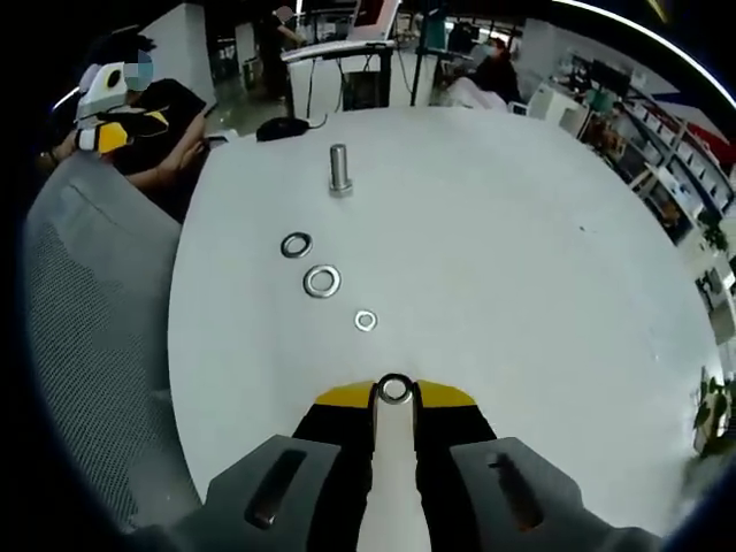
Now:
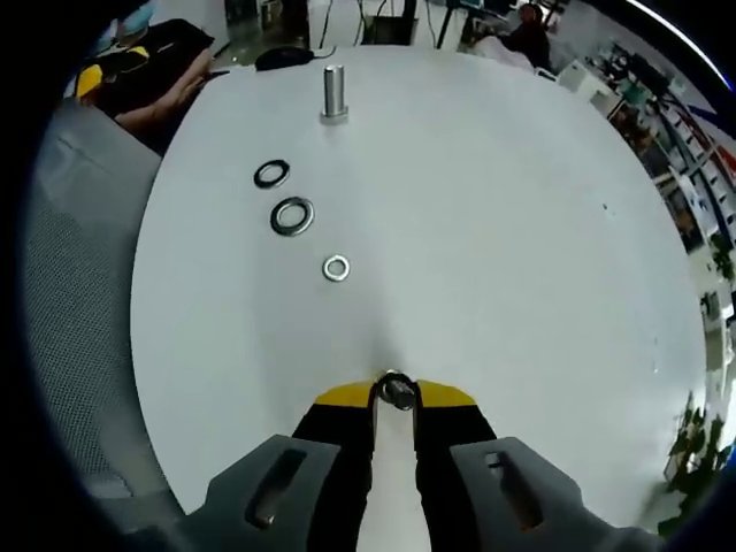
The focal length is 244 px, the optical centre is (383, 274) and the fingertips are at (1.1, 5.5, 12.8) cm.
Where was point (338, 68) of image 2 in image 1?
[341, 147]
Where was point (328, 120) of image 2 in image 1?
[336, 193]
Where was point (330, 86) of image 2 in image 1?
[336, 164]
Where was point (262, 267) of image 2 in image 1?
[301, 325]
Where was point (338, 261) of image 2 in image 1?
[366, 316]
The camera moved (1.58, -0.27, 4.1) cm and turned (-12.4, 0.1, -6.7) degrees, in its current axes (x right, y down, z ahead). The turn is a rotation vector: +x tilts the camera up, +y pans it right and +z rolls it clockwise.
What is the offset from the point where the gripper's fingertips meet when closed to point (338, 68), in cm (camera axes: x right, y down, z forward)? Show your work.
Match in image 1: (341, 147)
Lens distortion: too large to triangulate
Depth ~ 16.7 cm
Right of the camera ~ -4.3 cm
Down from the camera ~ -19.8 cm
Offset = (right, down, depth) - fingertips = (-4.3, -19.8, 16.7) - (1.1, 5.5, 12.8) = (-5.4, -25.3, 3.9) cm
Between the fingers? no
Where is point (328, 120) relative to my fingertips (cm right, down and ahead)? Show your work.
Match in image 1: (336, 193)
Lens distortion: too large to triangulate
Depth ~ 22.3 cm
Right of the camera ~ -6.1 cm
Down from the camera ~ -17.0 cm
Offset = (right, down, depth) - fingertips = (-6.1, -17.0, 22.3) - (1.1, 5.5, 12.8) = (-7.2, -22.5, 9.5) cm
Between the fingers? no
